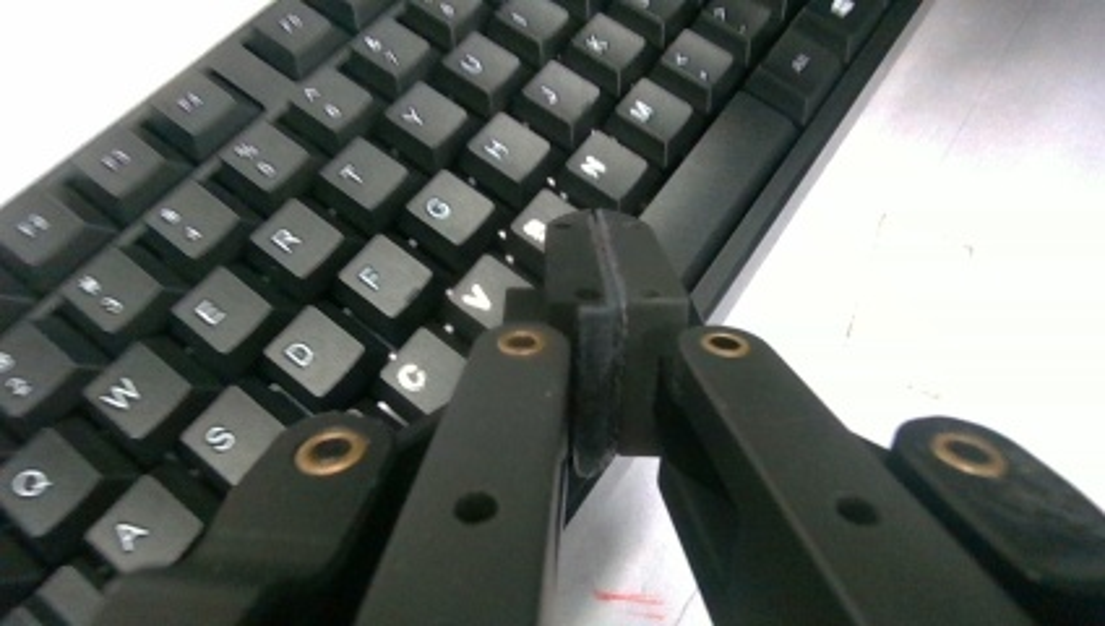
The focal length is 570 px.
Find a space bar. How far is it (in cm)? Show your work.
Pixel: (723, 168)
Endpoints: (683, 164), (745, 208)
Apparent size = √((745 − 683)² + (208 − 164)²) = 76 px
True size ≈ 1.6 cm
Distance = focal length × true size ÷ apparent size = 570 × 1.6 ÷ 76 = 12.0 cm
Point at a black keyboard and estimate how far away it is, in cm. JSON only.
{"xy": [324, 196], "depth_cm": 11.7}
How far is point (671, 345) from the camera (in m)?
0.08
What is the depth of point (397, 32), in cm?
12.9
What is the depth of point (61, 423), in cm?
9.6
